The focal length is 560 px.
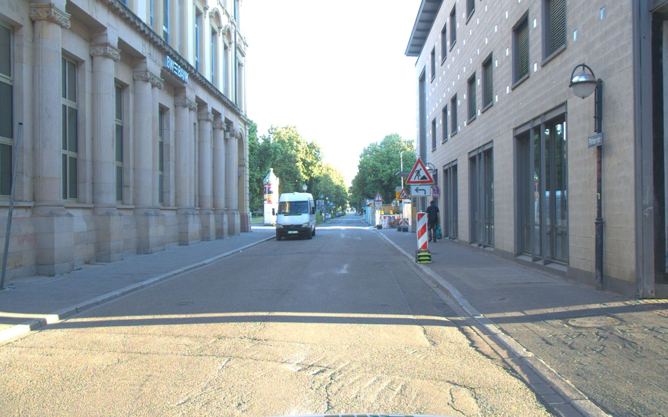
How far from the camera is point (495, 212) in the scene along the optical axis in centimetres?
1729

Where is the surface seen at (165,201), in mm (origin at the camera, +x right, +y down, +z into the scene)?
(-6850, -260, 22945)

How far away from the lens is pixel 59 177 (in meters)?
13.2

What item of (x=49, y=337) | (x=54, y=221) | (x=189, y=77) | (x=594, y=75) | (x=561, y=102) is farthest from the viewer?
(x=189, y=77)

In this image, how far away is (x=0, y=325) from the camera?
7.95 meters

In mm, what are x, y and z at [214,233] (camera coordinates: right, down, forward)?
(-5846, 1169, 27632)

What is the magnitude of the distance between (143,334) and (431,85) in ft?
86.1

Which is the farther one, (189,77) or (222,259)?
(189,77)

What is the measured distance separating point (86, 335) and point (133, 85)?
43.9ft

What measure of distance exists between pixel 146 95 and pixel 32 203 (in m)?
7.09

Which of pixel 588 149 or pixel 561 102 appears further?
pixel 561 102

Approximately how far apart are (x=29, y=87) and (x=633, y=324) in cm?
1288

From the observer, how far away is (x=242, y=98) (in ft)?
120

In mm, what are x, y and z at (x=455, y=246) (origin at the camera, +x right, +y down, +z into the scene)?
(4719, 1393, 21769)

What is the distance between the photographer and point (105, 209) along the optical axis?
16031mm

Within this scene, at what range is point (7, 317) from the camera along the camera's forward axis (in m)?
8.44

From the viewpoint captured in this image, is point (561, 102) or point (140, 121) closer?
point (561, 102)

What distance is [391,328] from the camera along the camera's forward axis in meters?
7.58

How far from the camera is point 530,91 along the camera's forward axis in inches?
539

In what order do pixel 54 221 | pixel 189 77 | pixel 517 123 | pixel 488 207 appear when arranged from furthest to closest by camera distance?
pixel 189 77
pixel 488 207
pixel 517 123
pixel 54 221

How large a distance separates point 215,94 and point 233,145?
219 inches

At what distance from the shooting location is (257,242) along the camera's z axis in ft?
88.6

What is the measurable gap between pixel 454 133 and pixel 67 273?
1614 cm
